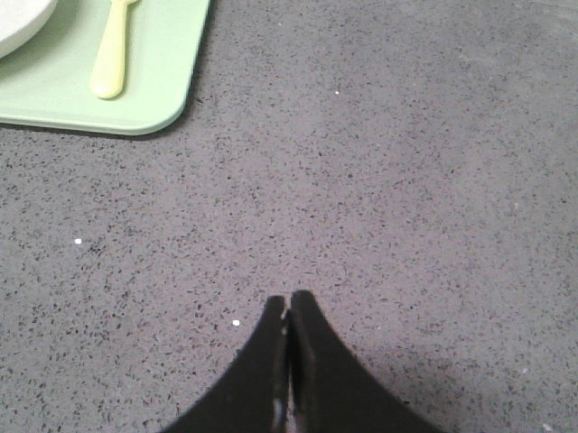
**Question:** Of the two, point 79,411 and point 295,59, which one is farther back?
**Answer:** Point 295,59

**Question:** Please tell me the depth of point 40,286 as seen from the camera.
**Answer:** Approx. 24.8 cm

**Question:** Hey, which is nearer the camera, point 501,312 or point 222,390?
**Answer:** Point 222,390

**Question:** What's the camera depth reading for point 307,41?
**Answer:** Approx. 37.8 cm

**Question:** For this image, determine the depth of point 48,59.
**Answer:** Approx. 34.0 cm

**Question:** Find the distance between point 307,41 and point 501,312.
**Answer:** Approx. 25.7 cm

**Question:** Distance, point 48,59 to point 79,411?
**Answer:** Approx. 25.7 cm

